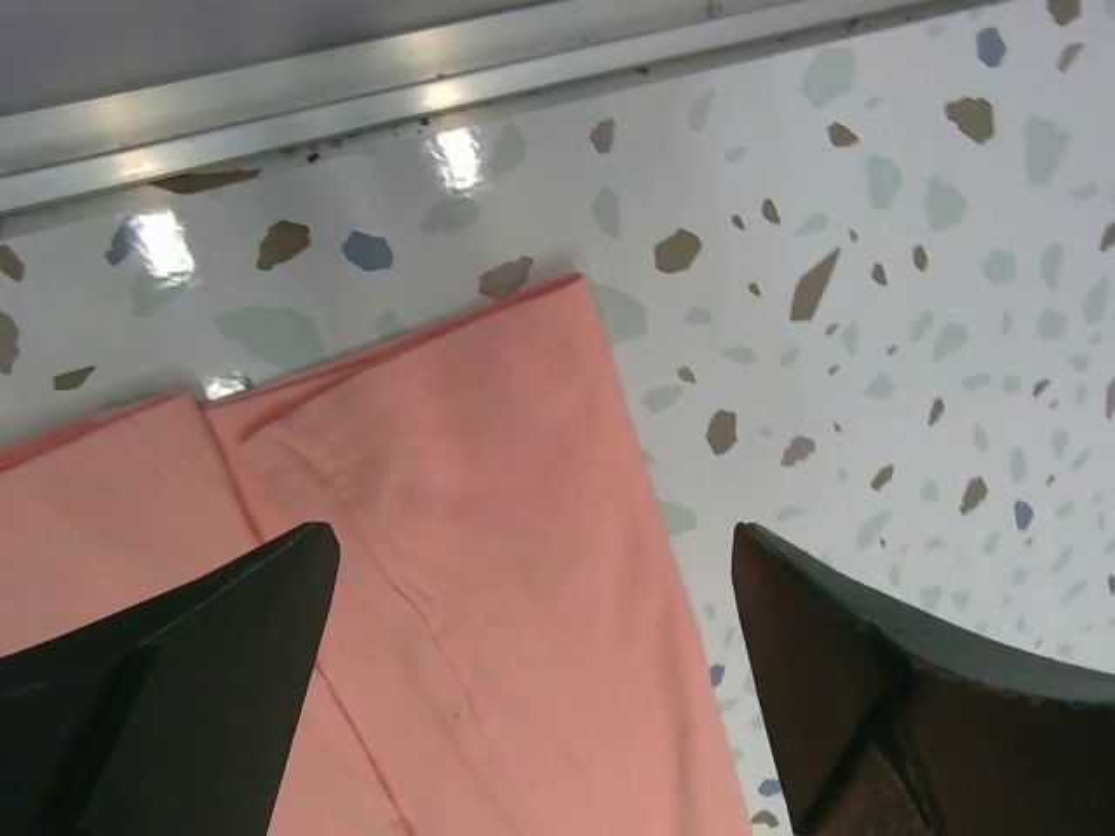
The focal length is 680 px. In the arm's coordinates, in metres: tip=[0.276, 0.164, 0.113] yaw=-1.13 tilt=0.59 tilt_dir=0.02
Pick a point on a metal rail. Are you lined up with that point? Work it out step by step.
Metal rail: pixel (436, 70)
Spot straight below the gripper: (465, 408)
Gap right in the picture ≈ -0.003 m
Gap up in the picture ≈ 0.111 m
Picture right, in the arm's axes = (cos(yaw), sin(yaw)) = (cos(-1.13), sin(-1.13)) = (0.427, -0.904)
Picture up, in the arm's axes = (-sin(yaw), cos(yaw)) = (0.904, 0.427)
Move = gap right * picture right + gap up * picture up = -0.003 * (0.427, -0.904) + 0.111 * (0.904, 0.427) = (0.099, 0.050) m
Target = tip + move = (0.276, 0.164) + (0.099, 0.050) = (0.375, 0.214) m
Length of the move = sqrt(0.099^2 + 0.050^2) = 0.111 m
Lined up (within 0.02 m)? 0.111 >= 0.02, so no
